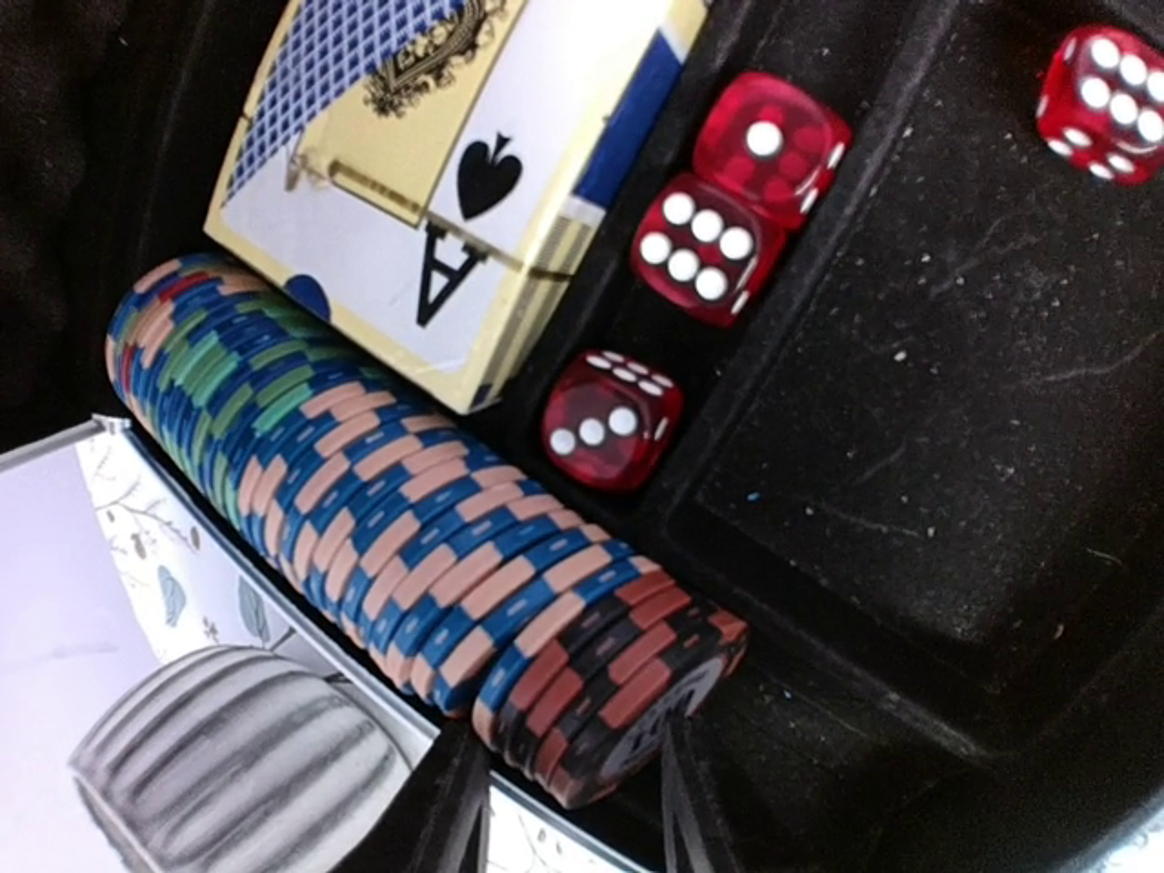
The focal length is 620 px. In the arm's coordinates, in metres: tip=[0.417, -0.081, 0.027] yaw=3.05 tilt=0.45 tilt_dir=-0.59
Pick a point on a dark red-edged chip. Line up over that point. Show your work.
Dark red-edged chip: at (621, 737)
Going straight down, the gripper lands at: (578, 742)
Gap right in the picture ≈ 0.012 m
Gap up in the picture ≈ 0.018 m
Picture right, in the arm's axes = (cos(yaw), sin(yaw)) = (cos(3.05), sin(3.05)) = (-0.996, 0.091)
Picture up, in the arm's axes = (-sin(yaw), cos(yaw)) = (-0.091, -0.996)
Move = gap right × picture right + gap up × picture up = 0.012 × (-0.996, 0.091) + 0.018 × (-0.091, -0.996) = (-0.014, -0.017) m
Goal = tip + move = (0.417, -0.081) + (-0.014, -0.017) = (0.403, -0.098) m
Distance to move = √((-0.014)² + (-0.017)²) = 0.022 m
Lined up before moving (within 0.02 m)? 0.022 ≥ 0.02, so no
